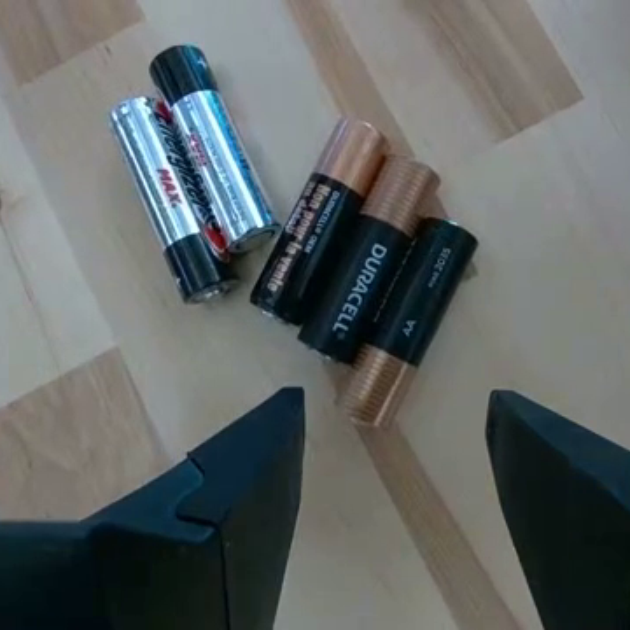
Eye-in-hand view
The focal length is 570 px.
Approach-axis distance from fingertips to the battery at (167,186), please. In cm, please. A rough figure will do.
about 3 centimeters
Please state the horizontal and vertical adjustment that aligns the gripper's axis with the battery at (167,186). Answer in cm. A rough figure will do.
left 5 centimeters and up 4 centimeters
